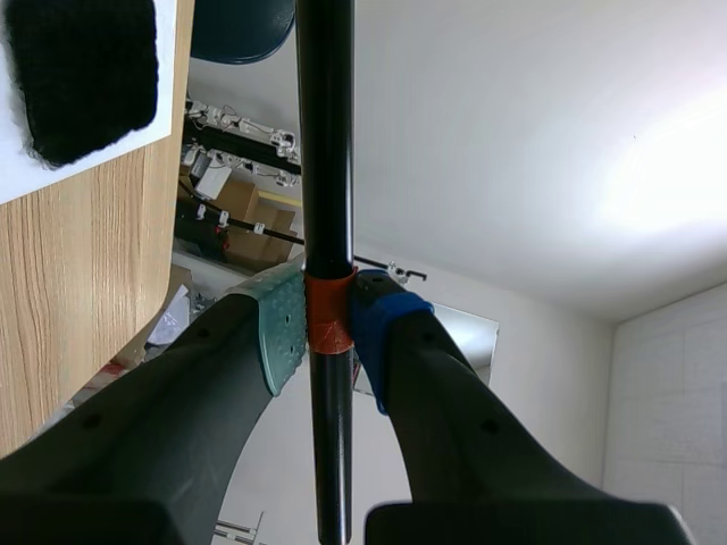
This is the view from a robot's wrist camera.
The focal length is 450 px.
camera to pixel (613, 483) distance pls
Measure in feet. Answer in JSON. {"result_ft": 7.4}
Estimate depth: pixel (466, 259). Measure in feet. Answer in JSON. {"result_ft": 7.9}
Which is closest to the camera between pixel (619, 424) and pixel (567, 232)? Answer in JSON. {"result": "pixel (567, 232)"}
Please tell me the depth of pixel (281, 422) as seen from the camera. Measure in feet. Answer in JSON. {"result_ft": 7.3}
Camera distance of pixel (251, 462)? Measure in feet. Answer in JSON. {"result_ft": 7.0}
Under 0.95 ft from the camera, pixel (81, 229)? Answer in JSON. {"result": false}
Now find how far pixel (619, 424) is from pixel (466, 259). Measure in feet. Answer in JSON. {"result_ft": 3.9}
